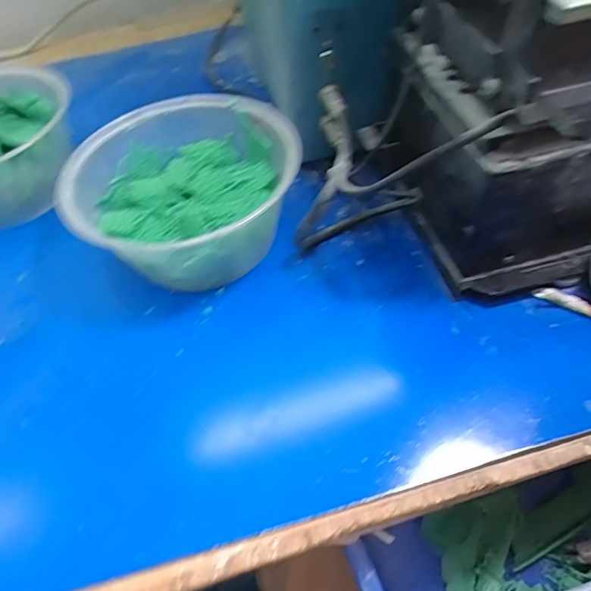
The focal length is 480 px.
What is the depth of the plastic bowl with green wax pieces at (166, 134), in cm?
37.1
